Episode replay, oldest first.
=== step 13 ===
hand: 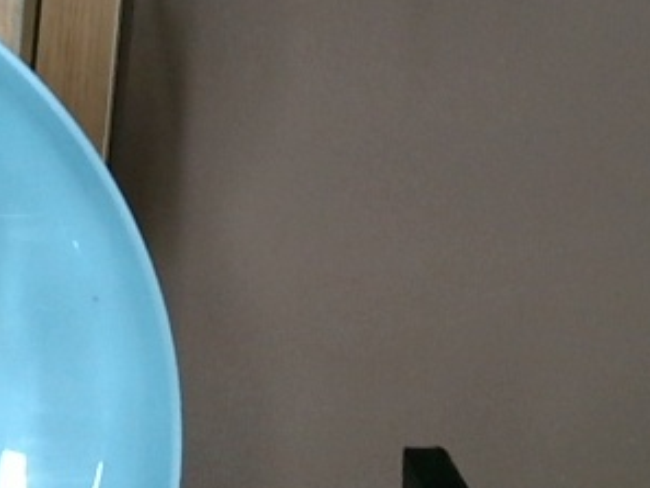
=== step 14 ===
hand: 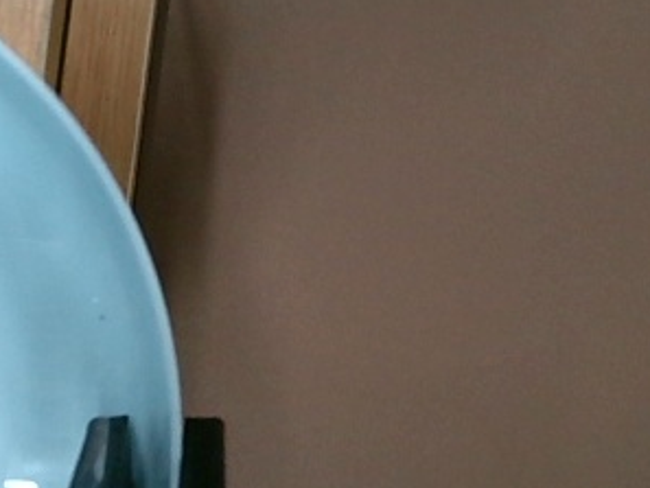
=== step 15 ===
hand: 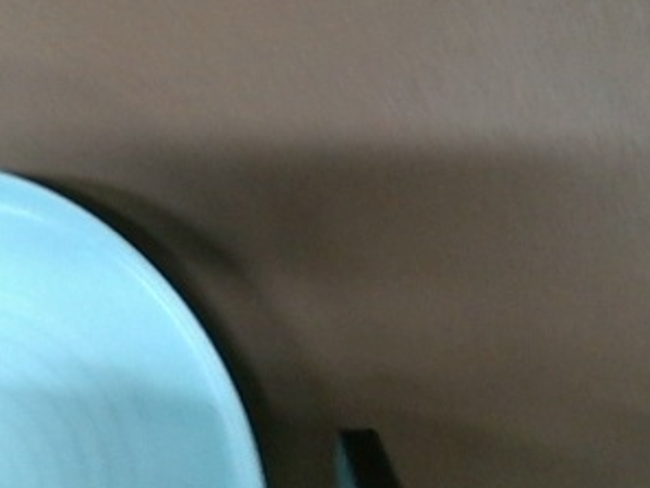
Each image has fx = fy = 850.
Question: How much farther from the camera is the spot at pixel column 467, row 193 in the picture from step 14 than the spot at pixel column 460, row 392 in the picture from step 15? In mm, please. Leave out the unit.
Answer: 112

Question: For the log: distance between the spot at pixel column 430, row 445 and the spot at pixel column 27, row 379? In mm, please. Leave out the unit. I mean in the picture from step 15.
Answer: 110

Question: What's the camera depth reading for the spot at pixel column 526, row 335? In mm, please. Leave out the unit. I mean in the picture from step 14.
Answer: 338

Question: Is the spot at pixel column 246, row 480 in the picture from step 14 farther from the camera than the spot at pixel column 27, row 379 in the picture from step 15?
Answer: yes

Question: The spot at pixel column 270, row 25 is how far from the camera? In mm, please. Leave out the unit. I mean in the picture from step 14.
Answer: 315

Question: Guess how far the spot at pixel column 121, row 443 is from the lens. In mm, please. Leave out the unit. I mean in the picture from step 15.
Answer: 231

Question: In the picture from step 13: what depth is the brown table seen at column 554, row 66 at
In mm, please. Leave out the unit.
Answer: 338

